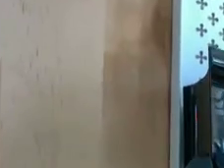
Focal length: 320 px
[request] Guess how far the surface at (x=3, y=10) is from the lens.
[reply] Approximately 156 millimeters.
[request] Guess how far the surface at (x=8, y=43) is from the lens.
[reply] Approximately 155 millimeters.
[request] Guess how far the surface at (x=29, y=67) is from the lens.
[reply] Approximately 156 millimeters.
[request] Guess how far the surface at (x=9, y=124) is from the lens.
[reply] Approximately 150 millimeters.
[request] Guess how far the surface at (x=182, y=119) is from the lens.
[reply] Approximately 163 millimeters.
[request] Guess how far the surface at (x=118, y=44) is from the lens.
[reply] Approximately 169 millimeters.
